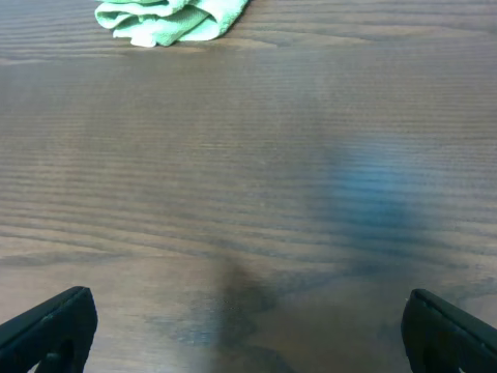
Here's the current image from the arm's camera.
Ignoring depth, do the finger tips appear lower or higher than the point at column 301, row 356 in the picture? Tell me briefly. The finger tips are higher in the picture.
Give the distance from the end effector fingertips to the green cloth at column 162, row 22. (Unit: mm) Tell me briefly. Looks like 265 mm.
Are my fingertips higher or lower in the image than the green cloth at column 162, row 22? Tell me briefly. The fingertips are lower in the image.
